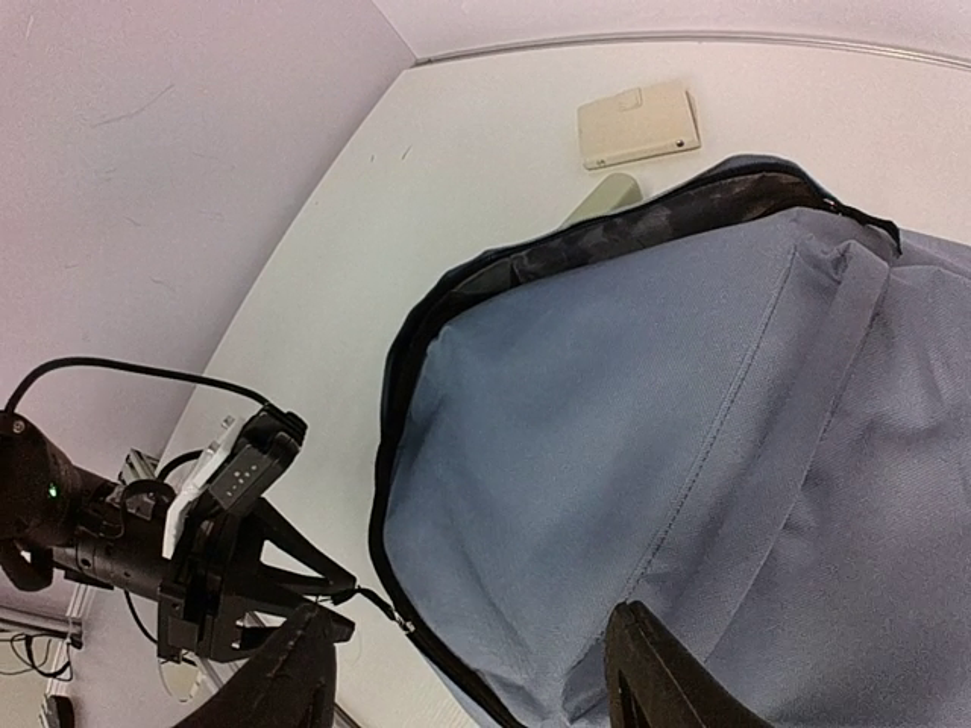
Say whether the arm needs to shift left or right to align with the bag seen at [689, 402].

right

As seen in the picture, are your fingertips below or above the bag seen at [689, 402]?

below

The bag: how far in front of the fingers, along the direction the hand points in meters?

0.116 m

